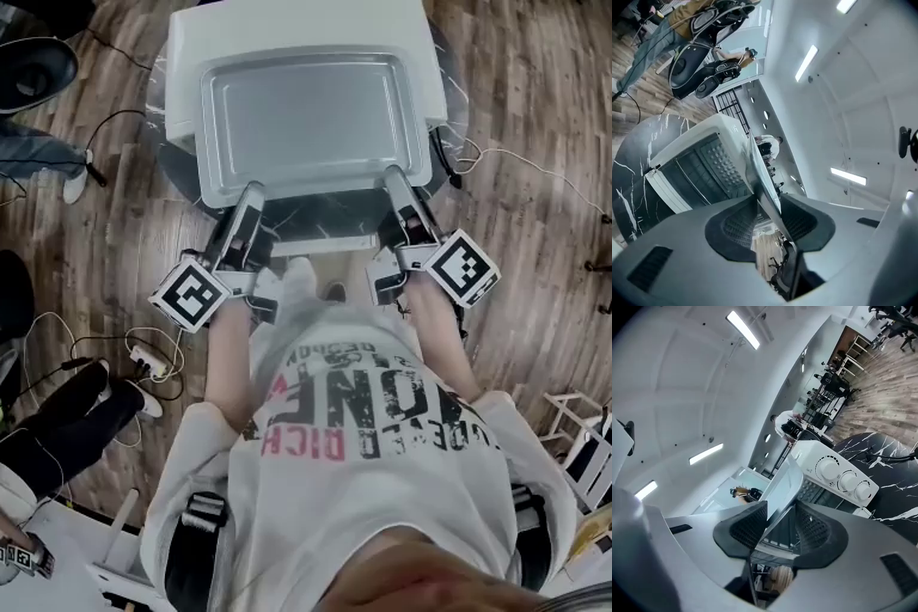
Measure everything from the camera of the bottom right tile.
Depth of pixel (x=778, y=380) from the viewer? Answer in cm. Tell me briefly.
The depth of pixel (x=778, y=380) is 243.4 cm.

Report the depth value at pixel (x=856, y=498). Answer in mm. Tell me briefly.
Pixel (x=856, y=498) sits 141 mm from the camera.

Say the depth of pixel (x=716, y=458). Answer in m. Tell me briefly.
The estimated depth of pixel (x=716, y=458) from the camera is 3.640 m.

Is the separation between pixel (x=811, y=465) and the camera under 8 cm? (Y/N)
N

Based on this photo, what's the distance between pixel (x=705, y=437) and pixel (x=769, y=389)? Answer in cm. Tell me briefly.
Taking depth into account, pixel (x=705, y=437) and pixel (x=769, y=389) are 281.9 cm apart.

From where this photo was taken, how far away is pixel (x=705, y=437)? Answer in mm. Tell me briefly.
From the viewpoint of this photo, pixel (x=705, y=437) is 3081 mm away.

